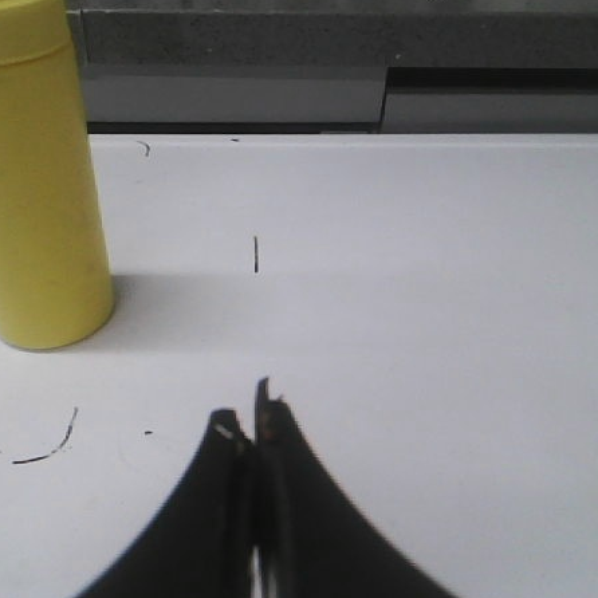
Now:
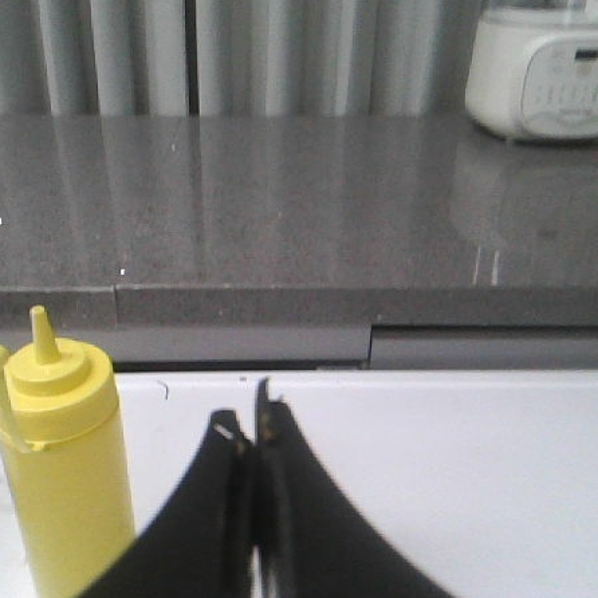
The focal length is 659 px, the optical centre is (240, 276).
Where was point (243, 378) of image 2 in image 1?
[236, 139]
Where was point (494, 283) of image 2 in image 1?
[536, 9]
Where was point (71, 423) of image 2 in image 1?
[6, 39]
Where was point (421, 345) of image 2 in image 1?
[442, 101]
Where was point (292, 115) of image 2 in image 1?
out of view
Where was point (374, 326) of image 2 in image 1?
[391, 72]
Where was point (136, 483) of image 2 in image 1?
[111, 226]
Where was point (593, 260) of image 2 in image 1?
out of view
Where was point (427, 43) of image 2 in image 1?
out of view
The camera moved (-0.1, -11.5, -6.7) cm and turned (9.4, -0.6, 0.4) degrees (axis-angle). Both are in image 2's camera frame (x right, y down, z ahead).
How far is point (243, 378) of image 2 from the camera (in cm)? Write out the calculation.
In image 1: (236, 139)
Lens distortion: small
Without the rotation = (236, 139) rotated by (-9.4, 0.6, -0.4) degrees = (242, 249)
Shift in y = 249 - 378 = -129 px
Pixels from centre = 249 - 276 = -27 px
Depth = (focal length * move down - pixels from centre * move ahead) / shift = (659 * (-11.5) - (-27) * (-6.7)) / (-129) = (-7578.5 - 180.9) / (-129) = -7759.4 / (-129) = 60.2 cm
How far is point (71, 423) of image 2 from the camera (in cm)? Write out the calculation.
In image 1: (6, 39)
Lens distortion: small
Without the rotation = (6, 39) rotated by (-9.4, 0.6, -0.4) degrees = (22, 157)
Shift in y = 157 - 423 = -266 px
Pixels from centre = 157 - 276 = -119 px
Depth = (focal length * move down - pixels from centre * move ahead) / shift = (659 * (-11.5) - (-119) * (-6.7)) / (-266) = (-7578.5 - 797.3) / (-266) = -8375.8 / (-266) = 31.5 cm
